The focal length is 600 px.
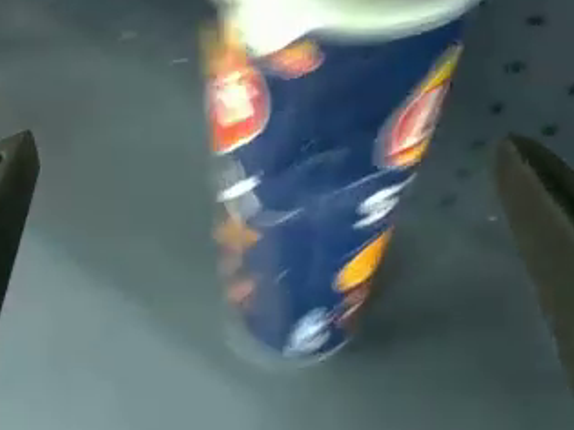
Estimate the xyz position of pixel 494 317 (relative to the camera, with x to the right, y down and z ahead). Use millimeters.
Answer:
(107, 53, 331)

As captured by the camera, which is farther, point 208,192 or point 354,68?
point 208,192

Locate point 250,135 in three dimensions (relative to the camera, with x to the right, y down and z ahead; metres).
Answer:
(-0.010, -0.023, 0.172)

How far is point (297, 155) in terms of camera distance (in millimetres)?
170

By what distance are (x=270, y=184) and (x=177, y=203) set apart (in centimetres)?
18.4

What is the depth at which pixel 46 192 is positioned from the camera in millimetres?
355

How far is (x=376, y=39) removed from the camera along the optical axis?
135mm

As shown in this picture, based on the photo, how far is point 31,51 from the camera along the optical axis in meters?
0.430

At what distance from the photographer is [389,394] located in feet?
0.990

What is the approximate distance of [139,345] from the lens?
0.303 meters

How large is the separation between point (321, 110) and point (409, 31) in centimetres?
2.9

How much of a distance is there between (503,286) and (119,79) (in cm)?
28.3

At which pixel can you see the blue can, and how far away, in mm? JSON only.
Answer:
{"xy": [336, 174], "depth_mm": 176}

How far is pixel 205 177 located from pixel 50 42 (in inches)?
7.15

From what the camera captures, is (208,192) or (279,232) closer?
(279,232)

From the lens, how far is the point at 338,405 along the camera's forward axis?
0.969 ft

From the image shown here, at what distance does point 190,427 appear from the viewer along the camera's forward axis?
282 millimetres

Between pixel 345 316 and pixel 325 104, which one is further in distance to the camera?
pixel 345 316
